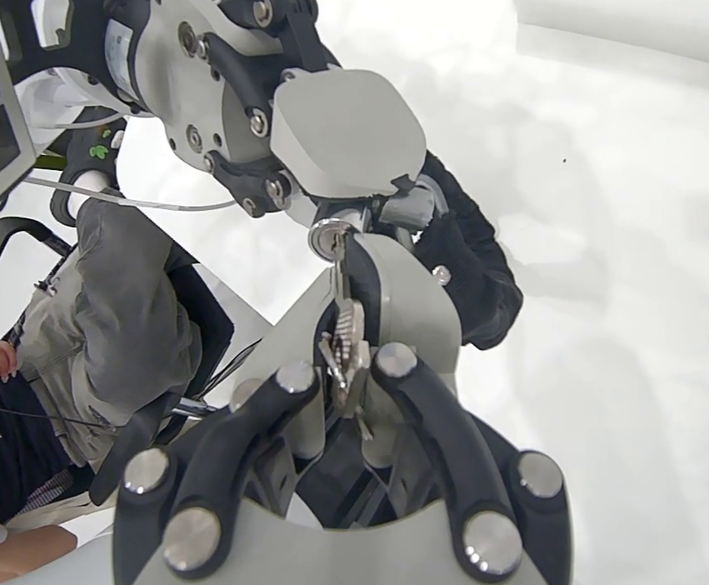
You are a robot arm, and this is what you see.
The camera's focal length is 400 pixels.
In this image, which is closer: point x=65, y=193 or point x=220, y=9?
Point x=220, y=9.

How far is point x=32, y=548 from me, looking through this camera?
70.1 centimetres.

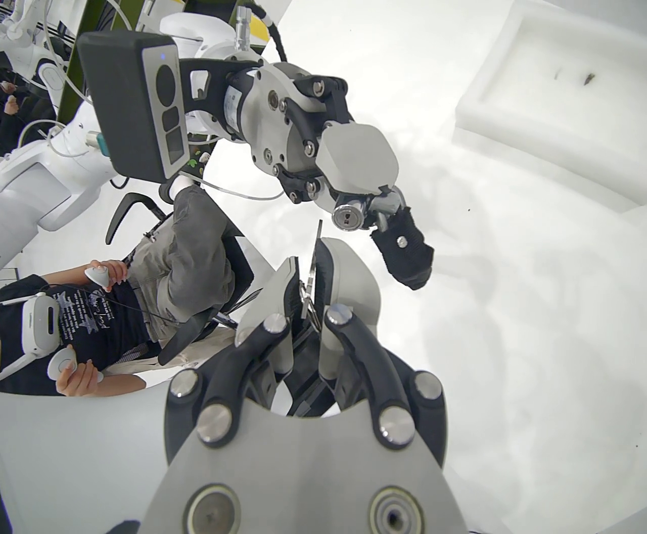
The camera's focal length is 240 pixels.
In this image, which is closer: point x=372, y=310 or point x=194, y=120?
Point x=372, y=310.

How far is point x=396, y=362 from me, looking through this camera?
7.8 centimetres.

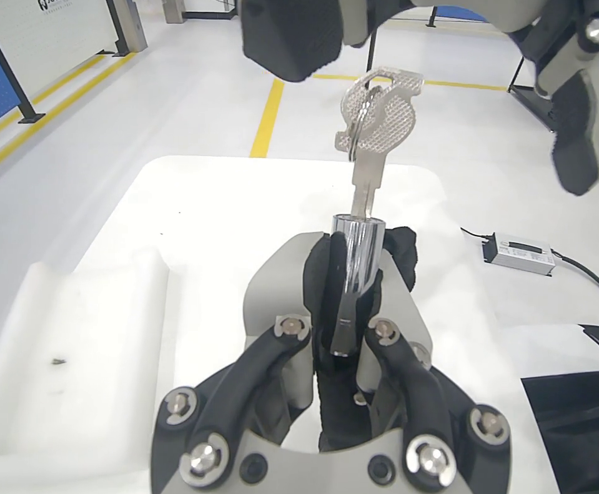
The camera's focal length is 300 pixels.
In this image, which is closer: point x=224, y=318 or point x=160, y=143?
Point x=224, y=318.

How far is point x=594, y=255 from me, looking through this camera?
126.5 centimetres.

